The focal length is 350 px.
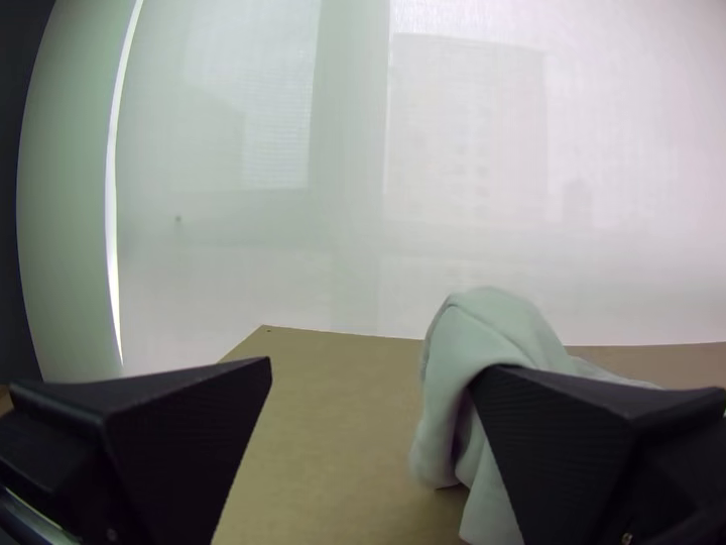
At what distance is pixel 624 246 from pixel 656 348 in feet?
0.703

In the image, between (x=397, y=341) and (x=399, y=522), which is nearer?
(x=399, y=522)

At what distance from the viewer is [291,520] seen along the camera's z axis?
19.9 centimetres

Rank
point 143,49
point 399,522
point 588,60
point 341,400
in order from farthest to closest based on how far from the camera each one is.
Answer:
point 143,49, point 588,60, point 341,400, point 399,522

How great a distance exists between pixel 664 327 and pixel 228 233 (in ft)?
2.982

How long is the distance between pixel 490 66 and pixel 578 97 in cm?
17.5

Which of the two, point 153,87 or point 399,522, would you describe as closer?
point 399,522

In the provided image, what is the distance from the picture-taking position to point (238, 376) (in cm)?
8.2

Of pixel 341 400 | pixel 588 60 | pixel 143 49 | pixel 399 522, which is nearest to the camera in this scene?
pixel 399 522

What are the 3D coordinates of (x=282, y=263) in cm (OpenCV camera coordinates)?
(-14.1, -1.5, 60.3)

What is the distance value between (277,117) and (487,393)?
22.92 inches

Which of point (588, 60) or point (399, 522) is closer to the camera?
point (399, 522)

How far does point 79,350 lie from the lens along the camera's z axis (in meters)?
0.730

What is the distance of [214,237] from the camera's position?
0.611 meters

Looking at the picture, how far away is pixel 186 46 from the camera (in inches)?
21.18

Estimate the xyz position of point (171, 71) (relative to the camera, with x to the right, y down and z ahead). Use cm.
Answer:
(-39.7, -41.7, 55.2)

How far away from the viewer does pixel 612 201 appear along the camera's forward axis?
51.0 cm

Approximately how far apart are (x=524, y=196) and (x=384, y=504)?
1.658ft

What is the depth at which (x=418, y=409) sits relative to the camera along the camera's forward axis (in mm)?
360

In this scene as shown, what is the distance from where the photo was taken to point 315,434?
30.9 centimetres

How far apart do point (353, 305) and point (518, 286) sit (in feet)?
0.947

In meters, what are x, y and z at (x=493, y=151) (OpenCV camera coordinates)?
(0.215, -0.201, 0.526)

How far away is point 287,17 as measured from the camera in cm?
50.8
